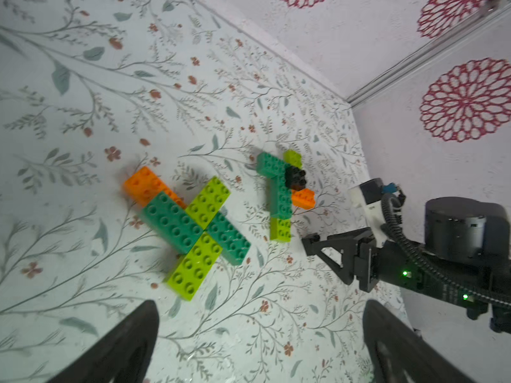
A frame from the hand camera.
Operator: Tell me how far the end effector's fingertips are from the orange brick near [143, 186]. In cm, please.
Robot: 20.7 centimetres.
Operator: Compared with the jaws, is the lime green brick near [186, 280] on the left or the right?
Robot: Left, no doubt.
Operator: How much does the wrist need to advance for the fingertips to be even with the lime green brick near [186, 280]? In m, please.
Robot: 0.100 metres forward.
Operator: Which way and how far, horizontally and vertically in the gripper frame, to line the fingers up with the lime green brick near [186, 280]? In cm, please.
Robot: Shift 8.2 centimetres left and 9.5 centimetres down.
